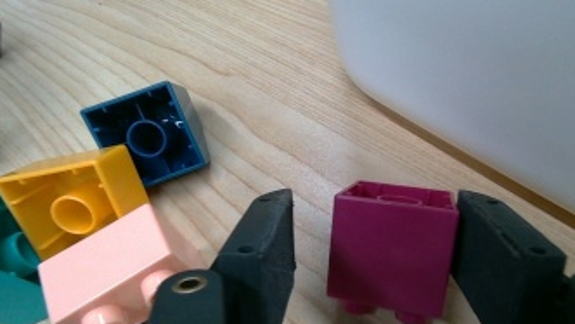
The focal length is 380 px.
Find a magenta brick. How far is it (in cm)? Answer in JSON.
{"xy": [394, 220], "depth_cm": 8.4}
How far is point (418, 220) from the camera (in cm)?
8.3
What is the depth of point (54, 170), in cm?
10.8
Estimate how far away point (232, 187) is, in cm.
14.2
